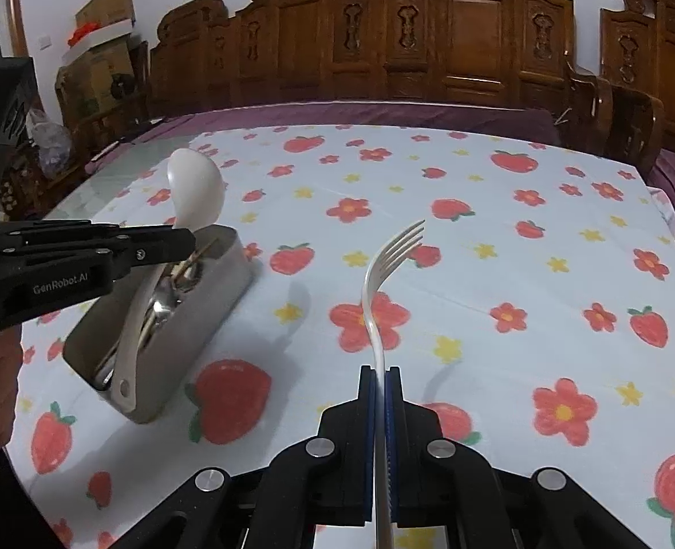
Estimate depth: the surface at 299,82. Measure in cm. Roughly 132.6 cm from the viewpoint.
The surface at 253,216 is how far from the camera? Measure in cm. Roughly 46.8 cm.
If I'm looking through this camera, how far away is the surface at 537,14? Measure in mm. Approximately 810 mm.
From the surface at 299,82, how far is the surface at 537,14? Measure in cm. The distance is about 97.2 cm.
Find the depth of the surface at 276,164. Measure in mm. I'd estimate 592 mm.
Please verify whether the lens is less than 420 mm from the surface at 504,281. Yes.
